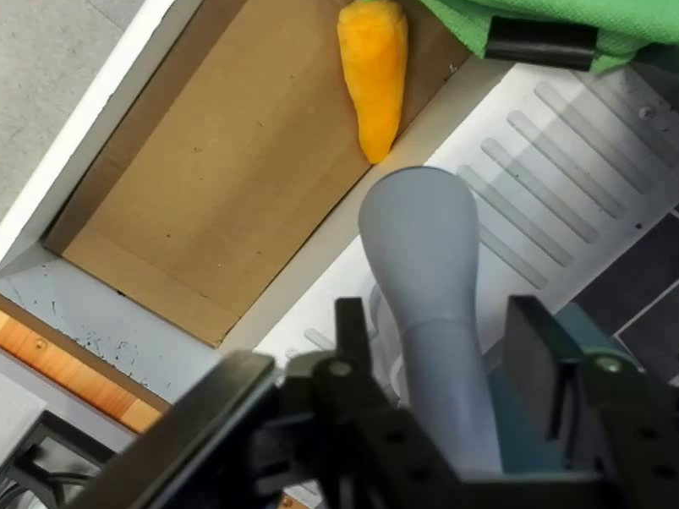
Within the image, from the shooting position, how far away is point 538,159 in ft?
1.07

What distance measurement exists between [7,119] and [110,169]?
60.6cm

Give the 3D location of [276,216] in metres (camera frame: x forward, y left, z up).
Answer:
(0.442, 0.044, 0.027)

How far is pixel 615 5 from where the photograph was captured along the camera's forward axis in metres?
0.27

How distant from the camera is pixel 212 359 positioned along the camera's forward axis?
46.4 centimetres

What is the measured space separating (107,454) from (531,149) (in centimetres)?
30.6

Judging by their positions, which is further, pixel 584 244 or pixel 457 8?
pixel 584 244

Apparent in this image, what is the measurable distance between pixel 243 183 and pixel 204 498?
0.35 meters

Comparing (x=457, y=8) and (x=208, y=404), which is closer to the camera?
(x=208, y=404)

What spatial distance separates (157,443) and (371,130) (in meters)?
0.33

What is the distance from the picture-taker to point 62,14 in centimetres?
85.2

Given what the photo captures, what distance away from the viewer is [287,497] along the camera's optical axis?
416mm

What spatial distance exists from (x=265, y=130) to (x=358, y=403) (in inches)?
12.94

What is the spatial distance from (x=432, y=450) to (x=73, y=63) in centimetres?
92.3

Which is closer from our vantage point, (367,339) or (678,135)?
(367,339)

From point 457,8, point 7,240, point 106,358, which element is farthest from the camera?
point 106,358

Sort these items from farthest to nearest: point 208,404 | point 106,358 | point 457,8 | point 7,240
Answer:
point 106,358, point 7,240, point 457,8, point 208,404

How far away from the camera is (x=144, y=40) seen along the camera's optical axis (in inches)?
12.52

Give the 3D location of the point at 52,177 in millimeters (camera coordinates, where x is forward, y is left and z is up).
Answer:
(348, 161, 43)

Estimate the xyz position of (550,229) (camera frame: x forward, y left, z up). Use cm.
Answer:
(34.1, -11.6, 1.4)

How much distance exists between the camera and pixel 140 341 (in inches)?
16.94

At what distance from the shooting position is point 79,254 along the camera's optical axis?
0.44 meters

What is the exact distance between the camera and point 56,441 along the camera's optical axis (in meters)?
0.38
